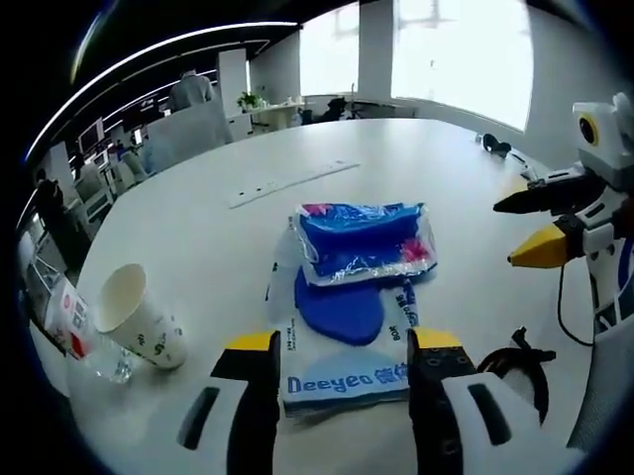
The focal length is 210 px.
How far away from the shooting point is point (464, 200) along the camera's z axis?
13.31 inches

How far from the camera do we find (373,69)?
208.3cm

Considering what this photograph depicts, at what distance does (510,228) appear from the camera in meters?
0.275

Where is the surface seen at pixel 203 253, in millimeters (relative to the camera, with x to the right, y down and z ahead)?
(-175, 13, 235)

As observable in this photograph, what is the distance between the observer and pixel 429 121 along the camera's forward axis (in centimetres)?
127.3

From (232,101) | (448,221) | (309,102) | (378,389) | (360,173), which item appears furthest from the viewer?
(232,101)

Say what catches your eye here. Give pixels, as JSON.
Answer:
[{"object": "black cable", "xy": [515, 358]}, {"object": "blue oval window", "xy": [342, 335]}, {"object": "white printed paper cup", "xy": [139, 322]}, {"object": "red label", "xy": [74, 327]}]

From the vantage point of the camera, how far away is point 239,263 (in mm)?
223

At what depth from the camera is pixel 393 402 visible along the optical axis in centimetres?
11.7

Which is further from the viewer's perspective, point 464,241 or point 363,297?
point 464,241

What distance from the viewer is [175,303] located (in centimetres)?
17.6

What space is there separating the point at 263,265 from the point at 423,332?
17.9 centimetres

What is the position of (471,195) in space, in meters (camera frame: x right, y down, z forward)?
(0.273, -0.099, 0.356)

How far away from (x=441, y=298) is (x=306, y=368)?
0.142 m

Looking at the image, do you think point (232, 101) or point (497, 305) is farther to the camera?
point (232, 101)

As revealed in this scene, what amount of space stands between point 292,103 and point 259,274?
132.90 inches

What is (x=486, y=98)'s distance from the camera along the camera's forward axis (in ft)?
4.298

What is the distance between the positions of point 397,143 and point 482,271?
0.543 meters
